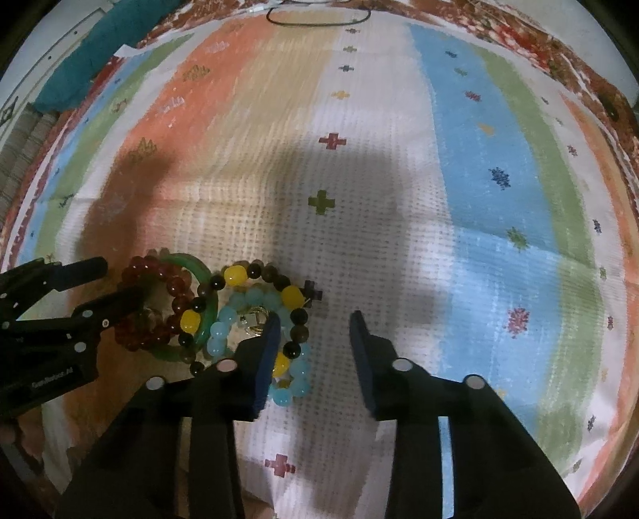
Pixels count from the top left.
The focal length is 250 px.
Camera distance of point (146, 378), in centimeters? The depth is 12.8 centimeters.
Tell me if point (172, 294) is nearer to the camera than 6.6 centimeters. No.
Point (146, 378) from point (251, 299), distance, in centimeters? Estimated: 10.3 centimeters.
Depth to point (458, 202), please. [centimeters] I'd estimate 14.7 centimeters.
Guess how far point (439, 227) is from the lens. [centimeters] The camera is 14.2 centimeters from point (439, 227).
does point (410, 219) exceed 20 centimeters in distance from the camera No.
